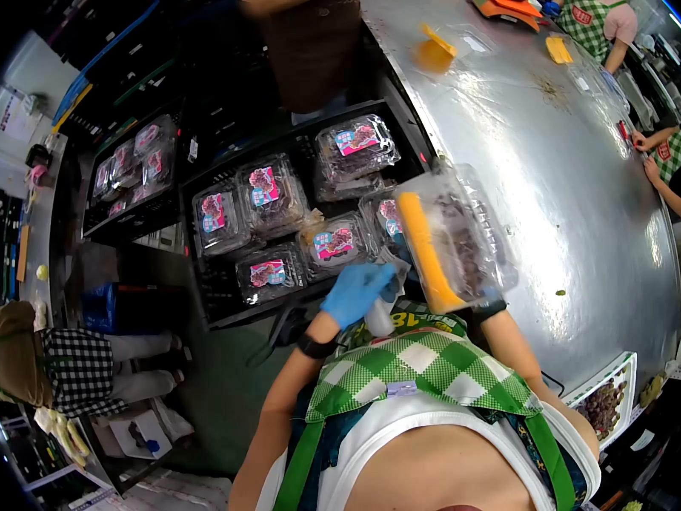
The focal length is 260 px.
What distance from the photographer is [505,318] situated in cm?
33.5

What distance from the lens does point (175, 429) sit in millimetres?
1162

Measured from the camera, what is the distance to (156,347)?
48.70 inches

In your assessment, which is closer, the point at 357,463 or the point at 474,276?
the point at 357,463

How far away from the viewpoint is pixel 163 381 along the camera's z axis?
3.960ft

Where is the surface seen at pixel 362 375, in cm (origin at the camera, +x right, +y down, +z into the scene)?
(2.0, 11.4, 23.0)

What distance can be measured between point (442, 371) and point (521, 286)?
40.7cm

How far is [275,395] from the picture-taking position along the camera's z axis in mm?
330

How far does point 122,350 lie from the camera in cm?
102.4

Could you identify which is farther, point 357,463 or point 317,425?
point 317,425

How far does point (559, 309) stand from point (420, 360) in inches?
19.39

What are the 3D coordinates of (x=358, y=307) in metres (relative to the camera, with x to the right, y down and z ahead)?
(0.021, 0.061, 0.309)

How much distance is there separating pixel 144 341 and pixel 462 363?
157.9 centimetres

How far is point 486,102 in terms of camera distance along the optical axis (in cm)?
55.6

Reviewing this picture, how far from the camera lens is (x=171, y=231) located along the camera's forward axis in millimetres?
1184

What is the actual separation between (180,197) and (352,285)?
0.54 m

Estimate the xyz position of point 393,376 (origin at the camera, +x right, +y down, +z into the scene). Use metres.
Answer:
(0.049, 0.113, 0.225)

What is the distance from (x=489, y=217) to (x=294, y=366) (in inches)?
12.02

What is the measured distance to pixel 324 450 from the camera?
0.556 feet

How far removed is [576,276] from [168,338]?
1.93 metres
